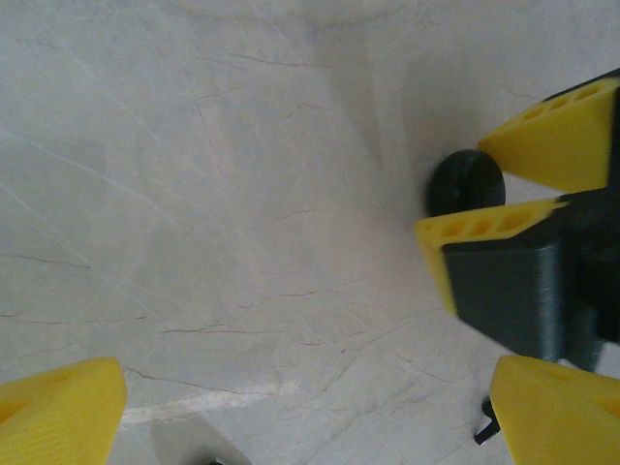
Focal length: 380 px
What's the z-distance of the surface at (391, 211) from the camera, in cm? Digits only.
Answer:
18.0
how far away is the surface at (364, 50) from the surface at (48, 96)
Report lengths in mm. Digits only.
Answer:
118
